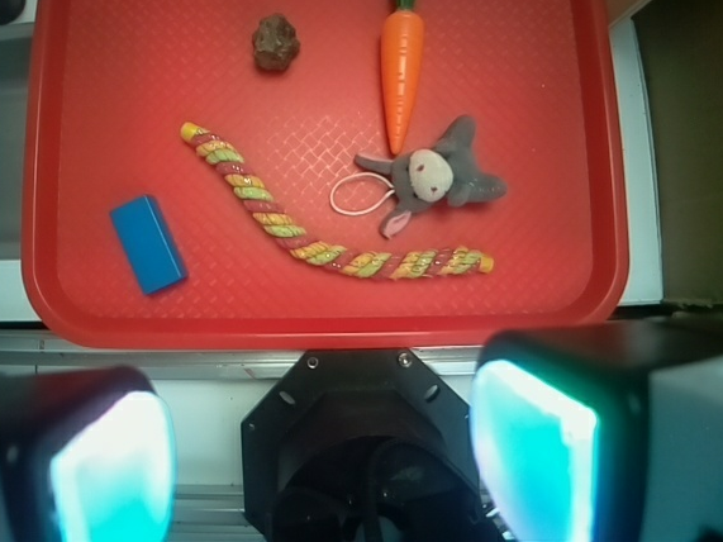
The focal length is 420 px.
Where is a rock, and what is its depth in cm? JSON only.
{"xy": [274, 43], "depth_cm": 28.5}
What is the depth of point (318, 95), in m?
0.30
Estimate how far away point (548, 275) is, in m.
0.29
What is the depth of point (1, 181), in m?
0.31
